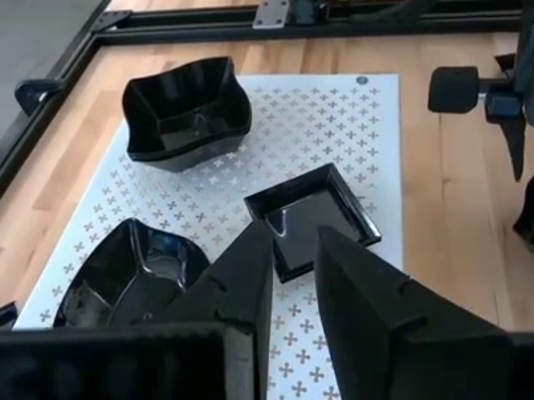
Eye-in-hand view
**find the forward offset of the square black plate at (310, 201) from the fingertips along the gripper's pointing direction**
around 15.5 cm

**how much left or right till im lined up with the square black plate at (310, 201)**
2.4 cm right

